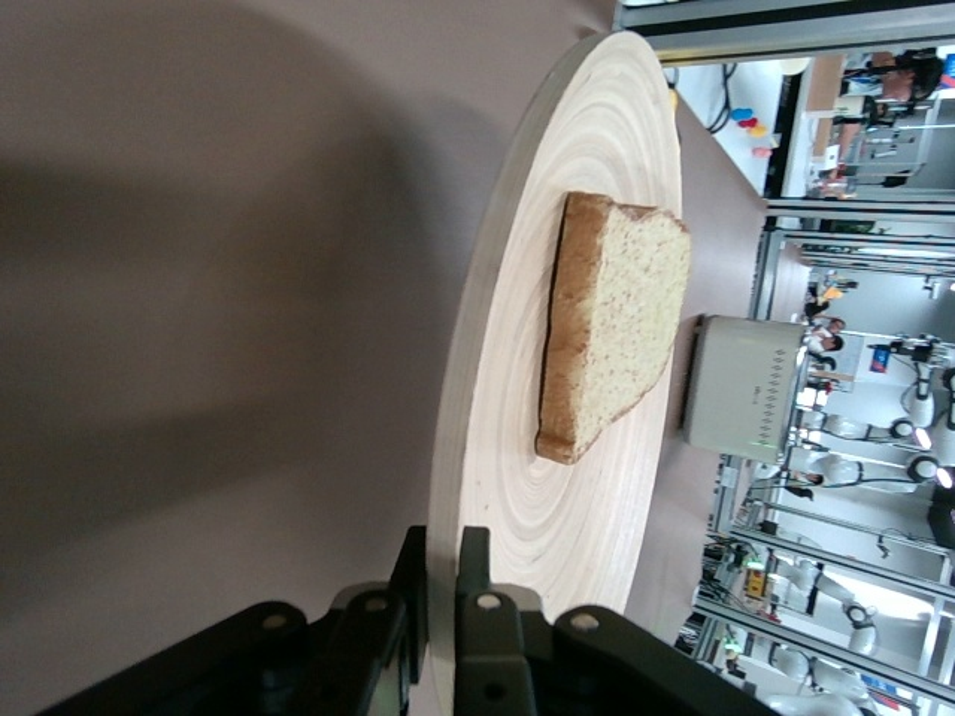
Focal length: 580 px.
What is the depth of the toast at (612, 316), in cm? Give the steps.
Physical size: about 10.9 cm
Opposite edges: (590, 446), (632, 205)
Size in pixels = sqrt((632 - 590)^2 + (446 - 205)^2) = 245 px
Distance = focal length * physical size / size in pixels = 580 * 10.9 / 245 = 25.8 cm
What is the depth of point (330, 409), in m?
0.29
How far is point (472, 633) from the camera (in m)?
0.11
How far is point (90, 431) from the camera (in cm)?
19.5
